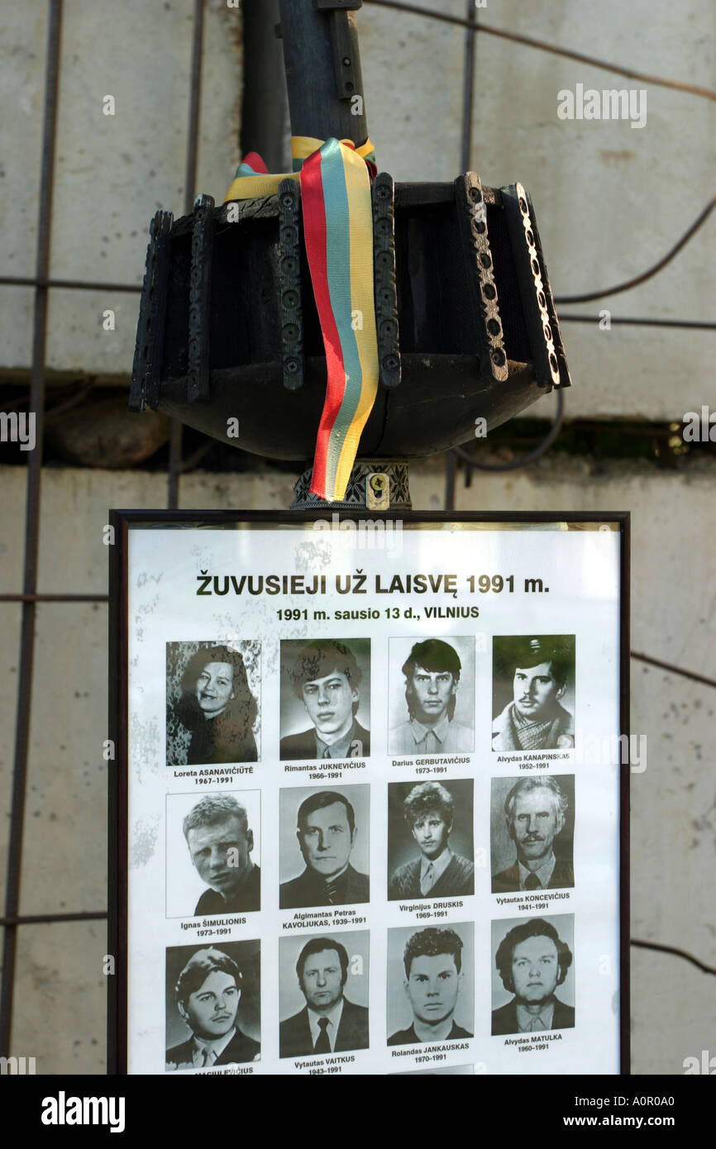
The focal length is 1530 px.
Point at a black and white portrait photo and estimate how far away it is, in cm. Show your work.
Location: (430, 984)
Opposite edges: (423, 1041), (436, 927)
Size in pixels = sqrt((436 - 423)^2 + (1041 - 927)^2) = 115 px
Real size ≈ 10.3 cm
Distance = focal length * real size / size in pixels = 1530 * 10.3 / 115 = 137.0 cm
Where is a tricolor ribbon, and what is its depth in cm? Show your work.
Location: (335, 288)
Opposite edges: (317, 140), (345, 492)
Size in pixels = sqrt((345 - 317)^2 + (492 - 140)^2) = 353 px
Real size ≈ 28.7 cm
Distance = focal length * real size / size in pixels = 1530 * 28.7 / 353 = 124.4 cm
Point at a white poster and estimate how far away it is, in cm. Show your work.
Location: (373, 795)
Opposite edges: (368, 1071), (382, 524)
Size in pixels = sqrt((382 - 368)^2 + (1071 - 524)^2) = 547 px
Real size ≈ 48.1 cm
Distance = focal length * real size / size in pixels = 1530 * 48.1 / 547 = 134.5 cm
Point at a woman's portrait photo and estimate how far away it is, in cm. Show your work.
Location: (212, 702)
Opposite edges: (208, 765), (217, 644)
Size in pixels = sqrt((217 - 208)^2 + (765 - 644)^2) = 121 px
Real size ≈ 10.4 cm
Distance = focal length * real size / size in pixels = 1530 * 10.4 / 121 = 131.5 cm
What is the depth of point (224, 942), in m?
1.319
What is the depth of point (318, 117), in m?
1.369
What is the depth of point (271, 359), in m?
1.267
